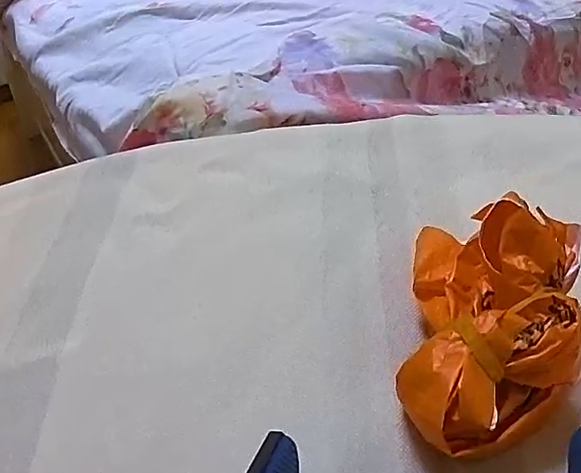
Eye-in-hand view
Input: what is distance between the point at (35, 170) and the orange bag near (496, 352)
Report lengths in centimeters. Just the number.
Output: 182.5
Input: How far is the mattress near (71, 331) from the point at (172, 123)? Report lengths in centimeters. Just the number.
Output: 13.3
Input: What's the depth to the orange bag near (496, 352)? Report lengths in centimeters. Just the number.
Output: 11.2
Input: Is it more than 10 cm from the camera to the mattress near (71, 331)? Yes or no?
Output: yes
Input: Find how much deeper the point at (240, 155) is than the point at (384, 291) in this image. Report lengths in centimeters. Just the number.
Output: 7.7
